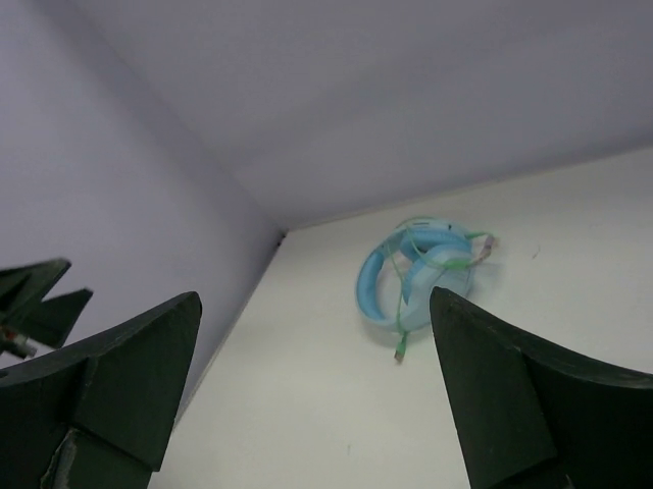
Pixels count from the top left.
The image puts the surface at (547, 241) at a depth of 58.1 centimeters.
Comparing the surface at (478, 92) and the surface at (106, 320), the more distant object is the surface at (106, 320).
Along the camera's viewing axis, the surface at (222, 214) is 102.8 centimeters out.
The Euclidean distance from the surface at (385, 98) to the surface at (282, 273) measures 46.8 centimeters.
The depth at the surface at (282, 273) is 97.1 centimeters.
